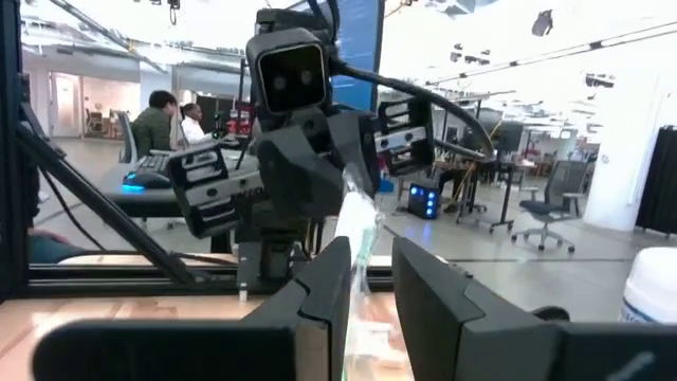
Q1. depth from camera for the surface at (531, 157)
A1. I'd say 514.3 cm.

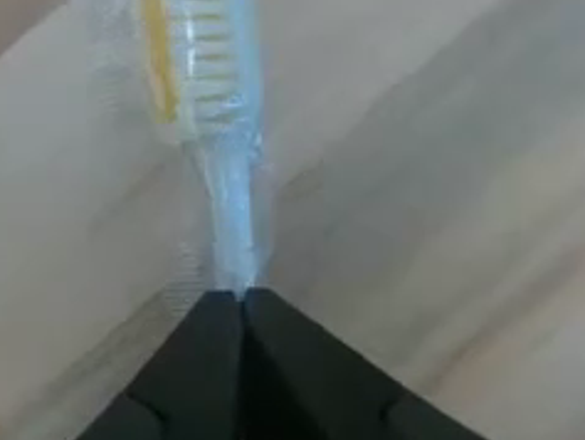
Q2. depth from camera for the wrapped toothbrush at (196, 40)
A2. I'd say 12.0 cm.

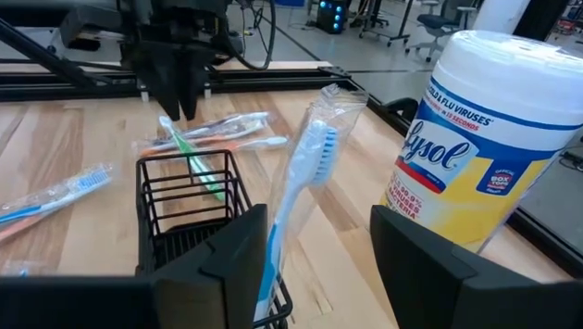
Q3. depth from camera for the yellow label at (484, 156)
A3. I'd say 21.0 cm.

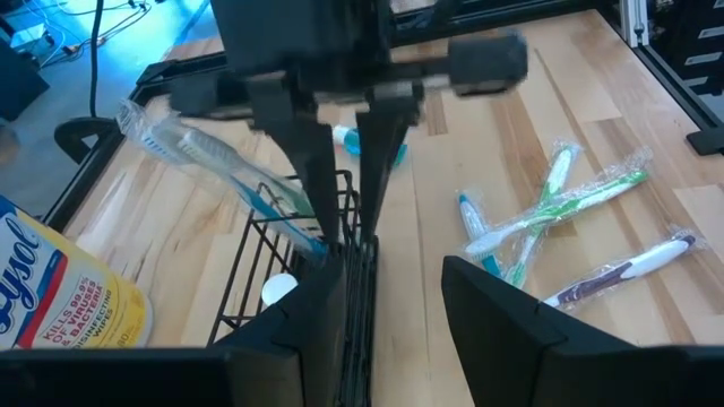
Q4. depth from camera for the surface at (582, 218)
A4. I'd say 31.2 cm.

